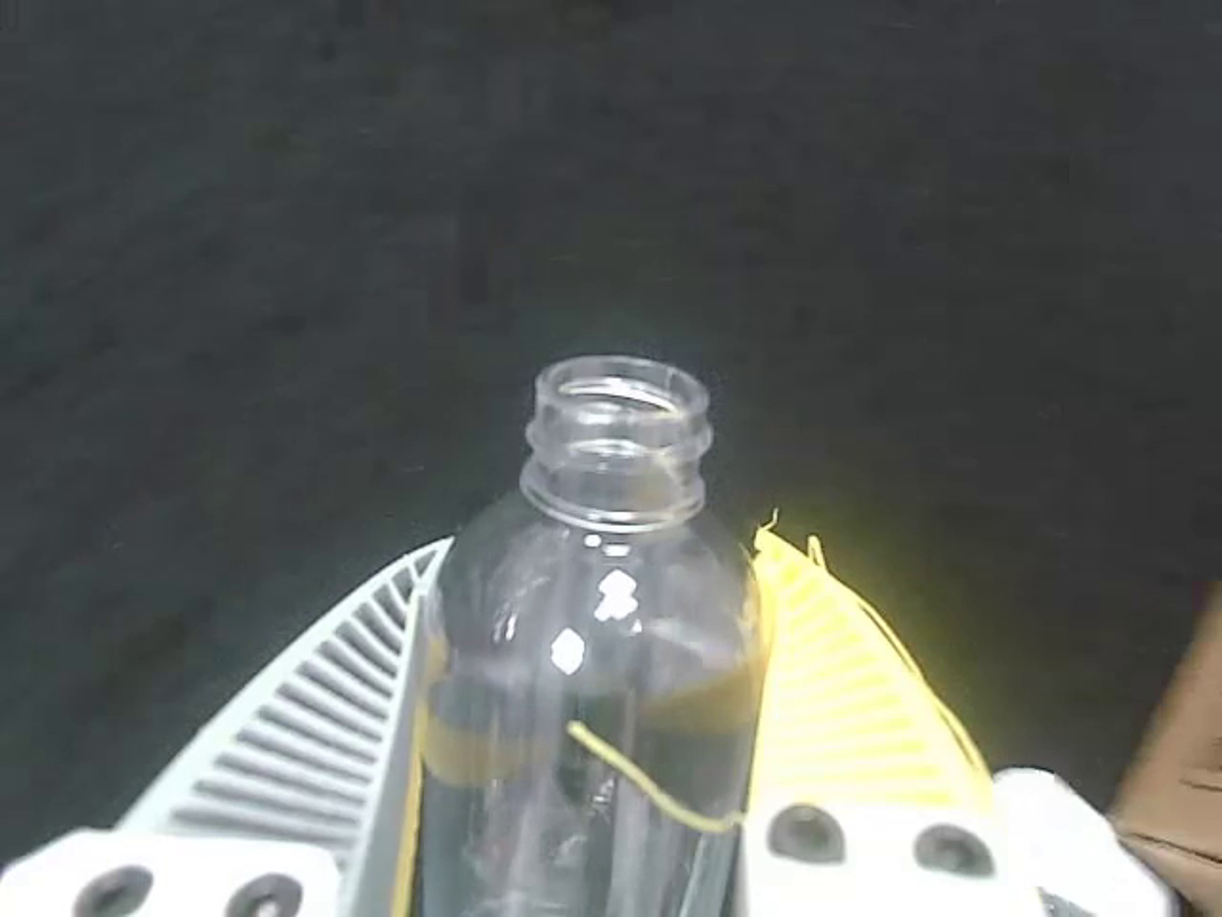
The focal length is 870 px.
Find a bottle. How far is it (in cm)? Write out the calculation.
Pixel: (592, 606)
Edges: (424, 633), (759, 646)
Span in pixels = sqrt((759 - 424)**2 + (646 - 633)**2) = 335 px
True span ~ 4.1 cm
Distance = focal length * true span / span in pixels = 870 * 4.1 / 335 = 10.6 cm
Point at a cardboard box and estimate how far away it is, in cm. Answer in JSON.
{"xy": [1169, 803], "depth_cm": 20.3}
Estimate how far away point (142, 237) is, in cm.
18.8
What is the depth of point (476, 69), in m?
0.211
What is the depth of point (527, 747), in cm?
9.7
